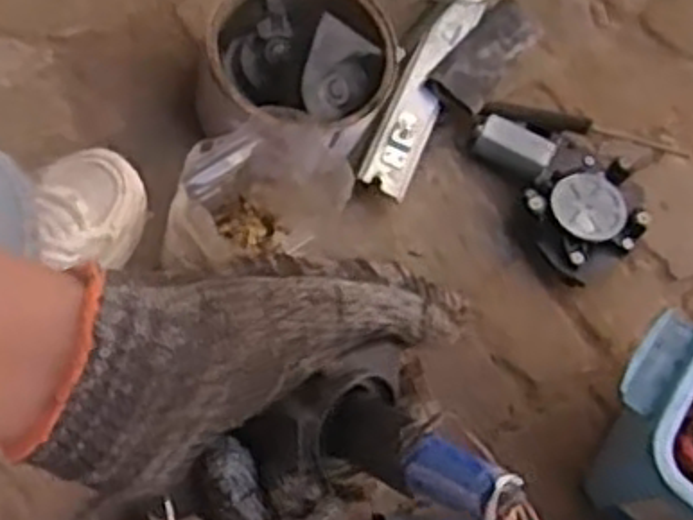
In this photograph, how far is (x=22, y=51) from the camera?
88.9 centimetres

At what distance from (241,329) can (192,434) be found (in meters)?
0.036

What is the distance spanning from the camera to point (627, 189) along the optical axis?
963 millimetres

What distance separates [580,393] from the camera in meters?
0.905

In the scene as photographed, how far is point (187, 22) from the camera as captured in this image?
36.77 inches

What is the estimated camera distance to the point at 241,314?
0.293 metres

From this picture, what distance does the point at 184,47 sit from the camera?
92.4 centimetres

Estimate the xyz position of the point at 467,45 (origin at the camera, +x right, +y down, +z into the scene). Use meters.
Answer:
(0.102, -0.186, 0.967)

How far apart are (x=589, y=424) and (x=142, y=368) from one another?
669 mm

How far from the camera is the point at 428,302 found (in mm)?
333

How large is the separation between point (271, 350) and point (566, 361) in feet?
2.109

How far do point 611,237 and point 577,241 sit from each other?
1.07 inches

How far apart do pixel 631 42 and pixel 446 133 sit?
211mm

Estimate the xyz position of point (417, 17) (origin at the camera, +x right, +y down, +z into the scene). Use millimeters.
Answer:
(60, -214, 978)

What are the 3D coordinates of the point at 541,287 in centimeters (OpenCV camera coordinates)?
(15.8, 2.4, 92.2)

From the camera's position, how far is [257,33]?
887 mm

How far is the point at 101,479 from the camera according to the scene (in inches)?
11.84

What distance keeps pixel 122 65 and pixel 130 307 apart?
65.7cm
